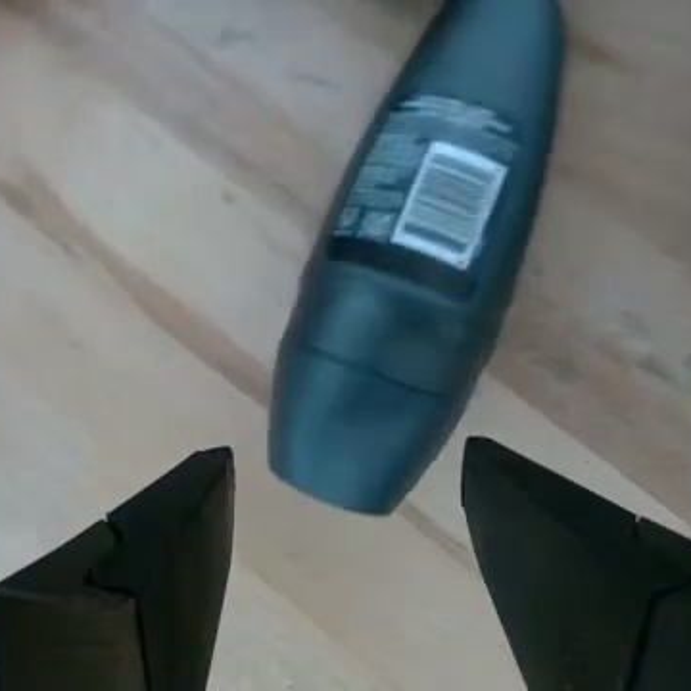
> My fingers vs the dark grey bottle at (x=421, y=248): how far apart, left to right, in centimeters? Digits only. Use signs: + is right.
+1.5
> How far is it, along the gripper's heading, from the fingertips to the dark grey bottle at (x=421, y=248), in centimeters? Digits only.
2.1
> Looking at the wrist camera feed, what's the up/down separation between the dark grey bottle at (x=421, y=248) and the gripper's pointing line, in centimeters? Digits only. Count down as positive.
-3.3
